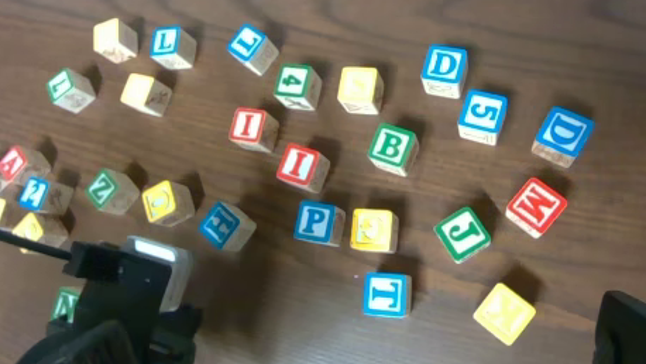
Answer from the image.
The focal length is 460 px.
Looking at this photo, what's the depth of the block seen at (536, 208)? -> 315 millimetres
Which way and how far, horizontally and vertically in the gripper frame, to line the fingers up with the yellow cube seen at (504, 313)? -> right: 103 millimetres, then down: 139 millimetres
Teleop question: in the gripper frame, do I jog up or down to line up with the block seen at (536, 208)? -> down
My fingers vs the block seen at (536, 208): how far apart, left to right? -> right: 128 millimetres
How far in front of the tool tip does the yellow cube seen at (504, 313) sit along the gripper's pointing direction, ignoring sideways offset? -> 169 millimetres
